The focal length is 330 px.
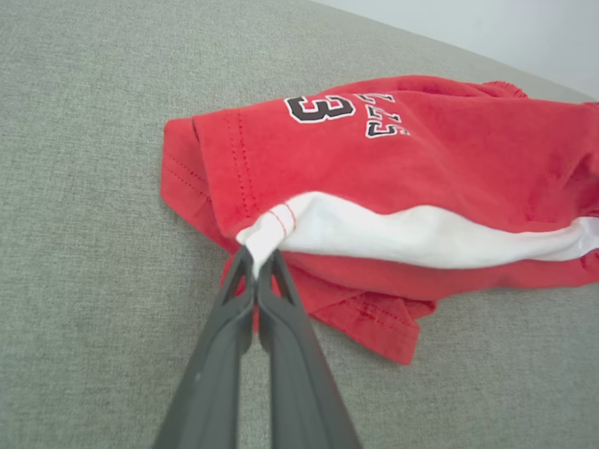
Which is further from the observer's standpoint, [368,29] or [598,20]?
[598,20]

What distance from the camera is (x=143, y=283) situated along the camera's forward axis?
125 mm

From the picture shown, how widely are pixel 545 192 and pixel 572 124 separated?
41 millimetres

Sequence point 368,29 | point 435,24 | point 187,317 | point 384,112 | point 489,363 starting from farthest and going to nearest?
1. point 435,24
2. point 368,29
3. point 489,363
4. point 384,112
5. point 187,317

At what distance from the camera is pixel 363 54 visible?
0.931 feet

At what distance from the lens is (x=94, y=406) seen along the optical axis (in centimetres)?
10.6

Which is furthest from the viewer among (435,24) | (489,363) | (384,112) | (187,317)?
(435,24)

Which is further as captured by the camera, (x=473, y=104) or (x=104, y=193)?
(x=473, y=104)

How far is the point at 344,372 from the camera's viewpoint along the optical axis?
0.481 feet

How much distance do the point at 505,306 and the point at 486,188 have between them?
0.219 feet

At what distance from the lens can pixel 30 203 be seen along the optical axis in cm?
11.9

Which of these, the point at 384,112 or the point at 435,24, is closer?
the point at 384,112

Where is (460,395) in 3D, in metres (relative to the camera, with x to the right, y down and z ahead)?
(0.076, 0.081, 0.166)

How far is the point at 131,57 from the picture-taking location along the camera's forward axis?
0.179 meters

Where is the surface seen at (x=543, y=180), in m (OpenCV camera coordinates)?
(0.137, -0.025, 0.204)

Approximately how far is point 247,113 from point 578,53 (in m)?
0.871

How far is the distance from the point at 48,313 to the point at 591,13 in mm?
915

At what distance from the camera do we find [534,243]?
0.601ft

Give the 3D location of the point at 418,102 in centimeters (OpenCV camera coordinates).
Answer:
(6.0, -6.3, 17.9)

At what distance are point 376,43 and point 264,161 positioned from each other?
25.0 centimetres

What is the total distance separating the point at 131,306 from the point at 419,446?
0.137m

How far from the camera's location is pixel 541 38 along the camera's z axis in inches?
25.92

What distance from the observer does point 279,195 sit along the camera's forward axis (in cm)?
12.1
